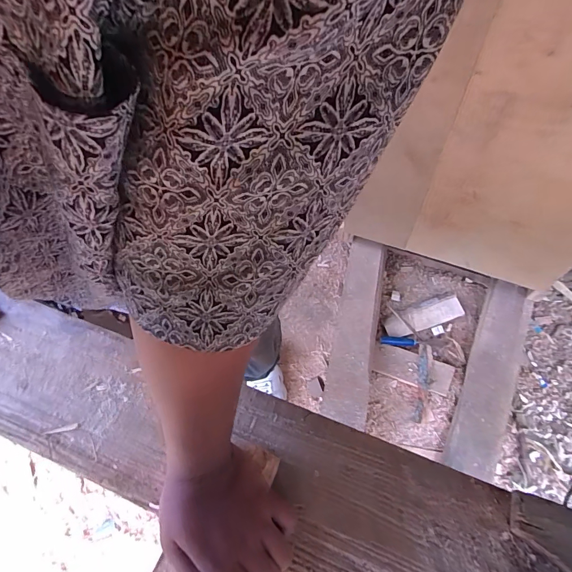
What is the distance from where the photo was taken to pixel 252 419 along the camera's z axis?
17.39 inches

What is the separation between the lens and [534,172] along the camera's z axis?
2.617ft

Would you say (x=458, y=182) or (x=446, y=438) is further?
(x=446, y=438)

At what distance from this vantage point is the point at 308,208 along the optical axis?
177 mm

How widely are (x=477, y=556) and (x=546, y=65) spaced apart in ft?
2.443

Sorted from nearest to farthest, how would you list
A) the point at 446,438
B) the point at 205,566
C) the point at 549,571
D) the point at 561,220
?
the point at 205,566, the point at 549,571, the point at 561,220, the point at 446,438

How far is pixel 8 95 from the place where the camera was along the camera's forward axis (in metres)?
0.168

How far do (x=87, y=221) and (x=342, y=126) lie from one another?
11.2 centimetres

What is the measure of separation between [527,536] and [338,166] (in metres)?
0.412

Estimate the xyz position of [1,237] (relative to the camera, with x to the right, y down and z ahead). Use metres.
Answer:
(-0.168, -0.029, 0.229)

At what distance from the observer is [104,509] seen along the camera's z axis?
1.069 m

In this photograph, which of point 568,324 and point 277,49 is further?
point 568,324

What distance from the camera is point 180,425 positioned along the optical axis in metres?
0.302

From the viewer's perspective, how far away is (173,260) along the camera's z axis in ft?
0.620

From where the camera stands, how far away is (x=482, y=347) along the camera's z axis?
1.174m

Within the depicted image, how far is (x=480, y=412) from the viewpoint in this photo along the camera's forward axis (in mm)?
1090

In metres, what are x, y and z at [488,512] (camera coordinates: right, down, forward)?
(0.207, 0.232, 0.396)

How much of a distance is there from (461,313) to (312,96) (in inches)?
49.87

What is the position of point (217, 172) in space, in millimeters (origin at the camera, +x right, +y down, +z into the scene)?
(-27, -45, 152)

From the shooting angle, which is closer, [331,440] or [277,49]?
[277,49]

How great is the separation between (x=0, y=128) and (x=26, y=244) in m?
0.085

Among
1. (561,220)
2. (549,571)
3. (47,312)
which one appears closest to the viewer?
(549,571)

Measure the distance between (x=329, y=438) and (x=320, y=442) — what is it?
0.011 m
